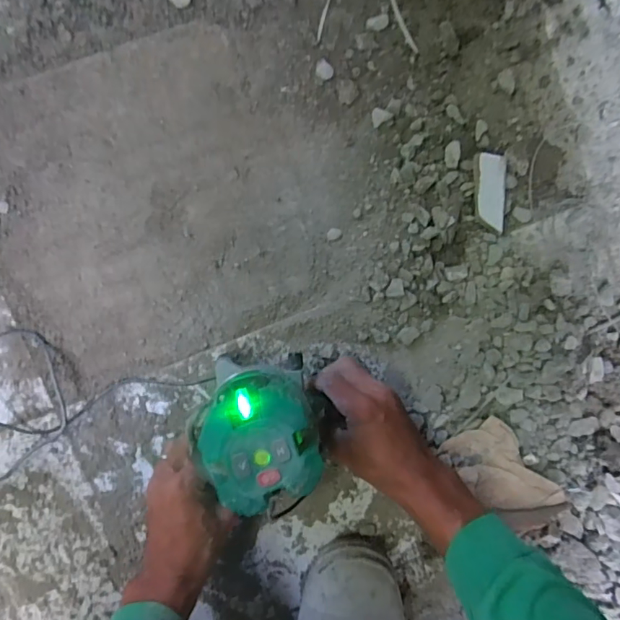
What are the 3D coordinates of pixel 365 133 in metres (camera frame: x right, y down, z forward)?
(0.056, -0.176, 0.530)

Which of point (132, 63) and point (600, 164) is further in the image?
point (600, 164)

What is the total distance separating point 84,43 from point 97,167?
0.383 ft

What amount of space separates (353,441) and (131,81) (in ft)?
1.35

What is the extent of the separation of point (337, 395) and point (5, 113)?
420mm

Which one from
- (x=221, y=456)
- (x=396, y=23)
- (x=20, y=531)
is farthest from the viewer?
(x=396, y=23)

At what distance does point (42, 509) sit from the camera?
0.47 metres

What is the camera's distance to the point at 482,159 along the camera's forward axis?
0.53m

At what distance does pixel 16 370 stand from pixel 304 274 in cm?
30.4

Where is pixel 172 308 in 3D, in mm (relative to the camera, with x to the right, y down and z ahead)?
(-142, 2, 498)

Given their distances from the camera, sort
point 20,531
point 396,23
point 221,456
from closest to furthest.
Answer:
point 221,456, point 20,531, point 396,23

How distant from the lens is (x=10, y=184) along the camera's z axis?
488 millimetres

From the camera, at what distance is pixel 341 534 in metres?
0.50

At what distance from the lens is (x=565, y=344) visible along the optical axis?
0.52 metres

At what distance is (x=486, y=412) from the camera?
522 millimetres

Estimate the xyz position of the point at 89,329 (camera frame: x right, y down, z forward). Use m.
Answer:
(-0.225, 0.023, 0.489)

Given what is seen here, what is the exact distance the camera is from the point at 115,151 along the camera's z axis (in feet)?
1.65

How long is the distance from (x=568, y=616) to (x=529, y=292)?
306mm

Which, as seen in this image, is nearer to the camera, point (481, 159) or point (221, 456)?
point (221, 456)

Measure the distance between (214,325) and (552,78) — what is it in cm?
44.8

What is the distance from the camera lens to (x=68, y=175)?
49.6 centimetres

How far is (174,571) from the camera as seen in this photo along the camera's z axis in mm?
390
